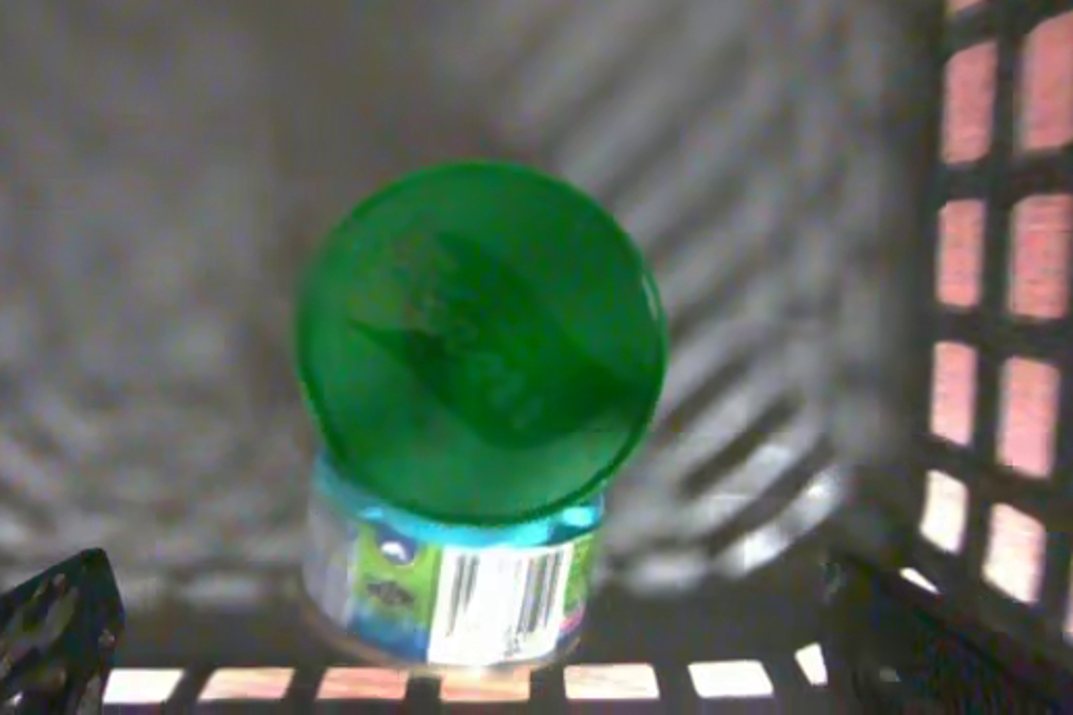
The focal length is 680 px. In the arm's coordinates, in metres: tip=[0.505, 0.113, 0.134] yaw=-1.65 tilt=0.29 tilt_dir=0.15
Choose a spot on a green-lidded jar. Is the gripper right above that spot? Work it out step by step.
Green-lidded jar: at (481, 341)
Spot straight below the gripper: (486, 499)
Error right in the image ~ -0.001 m
Error up in the image ~ 0.030 m
Image right, in the arm's axes = (cos(yaw), sin(yaw)) = (cos(-1.65), sin(-1.65)) = (-0.079, -0.997)
Image up, in the arm's axes = (-sin(yaw), cos(yaw)) = (0.997, -0.079)
Move = error right * image right + error up * image up = -0.001 * (-0.079, -0.997) + 0.030 * (0.997, -0.079) = (0.030, -0.001) m
Goal = tip + move = (0.505, 0.113) + (0.030, -0.001) = (0.535, 0.112) m
Length of the move = sqrt(0.030**2 + (-0.001)**2) = 0.030 m
Lined up (within 0.02 m)? 0.030 >= 0.02, so no
